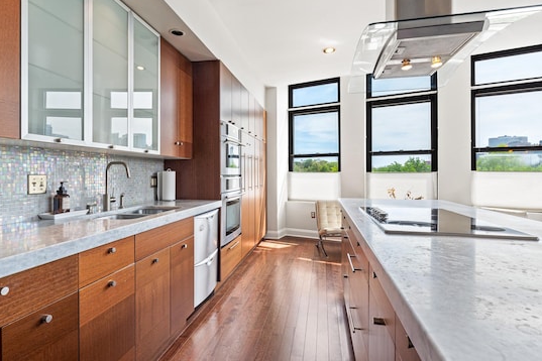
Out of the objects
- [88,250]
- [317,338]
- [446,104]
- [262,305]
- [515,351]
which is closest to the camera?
[515,351]

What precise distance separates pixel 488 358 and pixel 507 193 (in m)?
4.98

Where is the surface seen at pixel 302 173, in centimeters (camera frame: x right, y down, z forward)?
(59, -13, 564)

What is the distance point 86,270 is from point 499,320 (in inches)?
54.9

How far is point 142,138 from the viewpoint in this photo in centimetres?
217

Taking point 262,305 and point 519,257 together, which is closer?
point 519,257

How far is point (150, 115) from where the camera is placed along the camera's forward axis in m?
2.26

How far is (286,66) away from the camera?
173 inches

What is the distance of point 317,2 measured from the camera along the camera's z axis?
9.17 feet

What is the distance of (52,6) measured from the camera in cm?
138

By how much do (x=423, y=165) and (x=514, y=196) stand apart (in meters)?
1.21

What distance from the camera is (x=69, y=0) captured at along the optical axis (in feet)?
4.87

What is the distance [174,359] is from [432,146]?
4.60 metres

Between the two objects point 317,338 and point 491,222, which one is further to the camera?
point 317,338

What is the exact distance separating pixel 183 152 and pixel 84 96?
1.23 meters

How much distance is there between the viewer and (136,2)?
76.4 inches

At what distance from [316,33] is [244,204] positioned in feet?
7.60

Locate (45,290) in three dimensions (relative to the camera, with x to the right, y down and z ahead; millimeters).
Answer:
(-830, 406, 1026)

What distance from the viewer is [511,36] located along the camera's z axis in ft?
12.0

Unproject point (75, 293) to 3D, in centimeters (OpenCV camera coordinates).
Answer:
(-81, 47, 116)

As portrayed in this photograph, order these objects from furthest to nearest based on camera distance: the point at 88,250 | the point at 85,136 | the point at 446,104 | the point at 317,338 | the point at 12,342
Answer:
1. the point at 446,104
2. the point at 317,338
3. the point at 85,136
4. the point at 88,250
5. the point at 12,342

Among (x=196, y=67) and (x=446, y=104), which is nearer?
(x=196, y=67)

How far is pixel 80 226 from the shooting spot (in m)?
1.42
